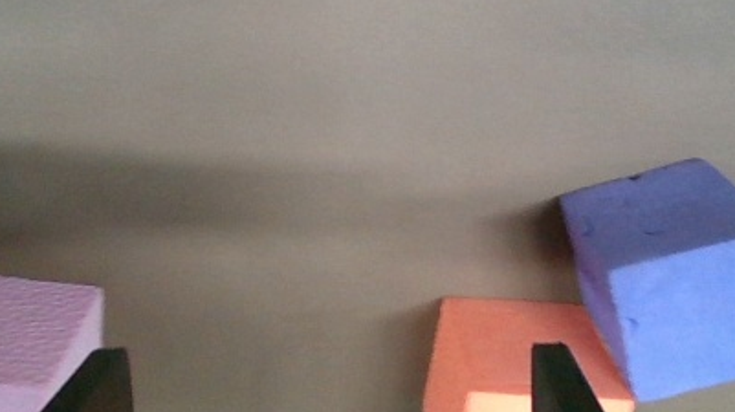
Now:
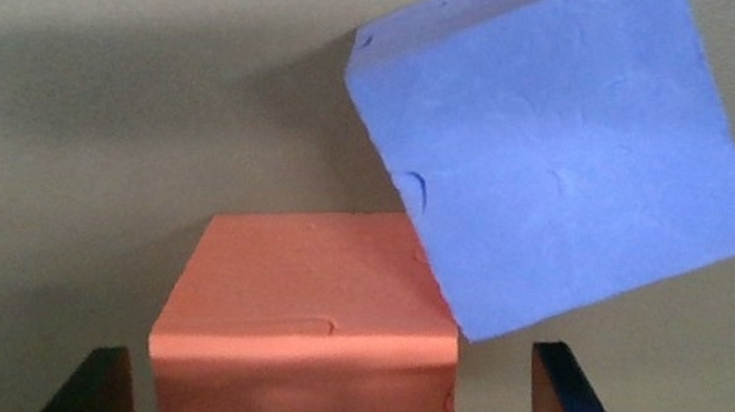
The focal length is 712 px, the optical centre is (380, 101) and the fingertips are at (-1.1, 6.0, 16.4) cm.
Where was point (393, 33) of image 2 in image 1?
[609, 227]
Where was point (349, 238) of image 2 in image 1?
[537, 323]
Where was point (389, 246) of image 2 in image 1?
[564, 330]
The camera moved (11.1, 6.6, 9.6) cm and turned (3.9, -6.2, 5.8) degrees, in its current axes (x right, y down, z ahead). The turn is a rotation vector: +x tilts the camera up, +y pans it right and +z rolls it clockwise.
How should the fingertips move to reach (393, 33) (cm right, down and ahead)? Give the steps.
Match in image 1: (609, 227)
Lens distortion: small
With the camera's turn undone = (609, 227) rotated by (-3.9, 6.2, -5.8) degrees = (716, 255)
Parallax in x = 716 − 393 = 323 px
Pixels from centre = 716 − 380 = 336 px
Depth = (focal length × move right − pixels from centre × move ahead) ÷ parallax = (712 × 11.1 − 336 × 9.6) ÷ 323 = (7903.2 − 3225.6) ÷ 323 = 4677.6 ÷ 323 = 14.5 cm
Right of the camera = (x − centre x) × depth ÷ focal length = (393 − 380) × 14.5 ÷ 712 = 0.3 cm
Down from the camera = (y − centre y) × depth ÷ focal length = (33 − 101) × 14.5 ÷ 712 = -1.4 cm
From the fingertips = (right, down, depth) − fingertips = (0.3, -1.4, 14.5) − (-1.1, 6.0, 16.4) = (1.4, -7.4, -1.9) cm
Between the fingers? no
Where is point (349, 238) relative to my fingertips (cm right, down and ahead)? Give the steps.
Match in image 1: (537, 323)
Lens distortion: small
With the camera's turn undone = (537, 323) rotated by (-3.9, 6.2, -5.8) degrees = (651, 363)
Parallax in x = 651 − 349 = 302 px
Pixels from centre = 651 − 380 = 271 px
Depth = (focal length × move right − pixels from centre × move ahead) ÷ parallax = (712 × 11.1 − 271 × 9.6) ÷ 302 = (7903.2 − 2601.6) ÷ 302 = 5301.6 ÷ 302 = 17.6 cm
Right of the camera = (x − centre x) × depth ÷ focal length = (349 − 380) × 17.6 ÷ 712 = -0.8 cm
Down from the camera = (y − centre y) × depth ÷ focal length = (238 − 101) × 17.6 ÷ 712 = 3.4 cm
From the fingertips = (right, down, depth) − fingertips = (-0.8, 3.4, 17.6) − (-1.1, 6.0, 16.4) = (0.3, -2.6, 1.2) cm
Between the fingers? no
